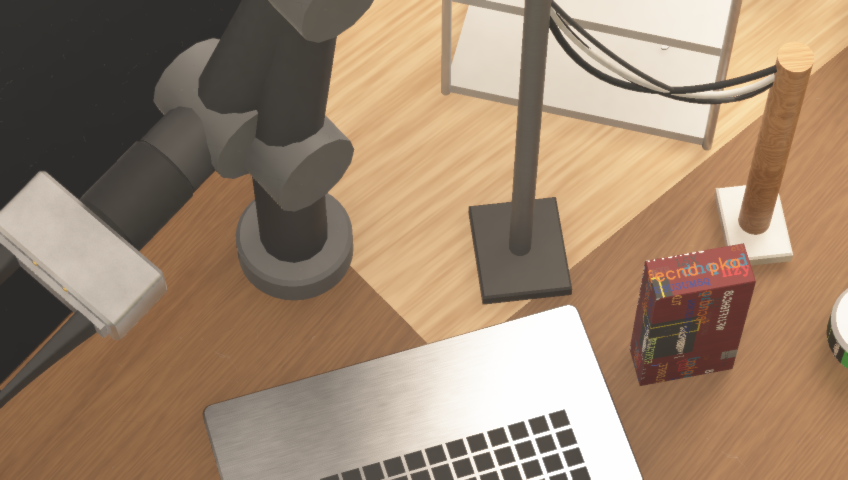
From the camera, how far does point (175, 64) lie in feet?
6.253

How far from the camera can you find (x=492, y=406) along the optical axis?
2018mm

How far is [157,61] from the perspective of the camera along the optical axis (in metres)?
2.611

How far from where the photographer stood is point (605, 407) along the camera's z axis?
2017mm

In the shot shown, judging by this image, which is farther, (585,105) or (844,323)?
(585,105)

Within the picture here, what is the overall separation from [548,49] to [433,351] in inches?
13.47

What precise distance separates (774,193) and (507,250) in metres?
0.248

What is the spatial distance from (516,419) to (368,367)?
0.141 m

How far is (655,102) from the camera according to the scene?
2171mm

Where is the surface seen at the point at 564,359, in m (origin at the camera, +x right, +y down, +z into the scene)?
(0.126, 0.107, 2.040)

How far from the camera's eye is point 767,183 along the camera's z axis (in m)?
2.017

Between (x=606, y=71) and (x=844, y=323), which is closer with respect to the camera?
(x=844, y=323)

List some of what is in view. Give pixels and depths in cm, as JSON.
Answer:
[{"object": "box", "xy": [691, 313], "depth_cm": 193.0}]

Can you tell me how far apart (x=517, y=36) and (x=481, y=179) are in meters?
0.158

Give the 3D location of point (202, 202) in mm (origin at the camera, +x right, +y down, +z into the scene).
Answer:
(-207, -35, 2133)

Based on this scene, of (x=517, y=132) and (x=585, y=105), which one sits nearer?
(x=517, y=132)

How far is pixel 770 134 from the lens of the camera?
195.0 centimetres

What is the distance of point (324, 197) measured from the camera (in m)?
2.009
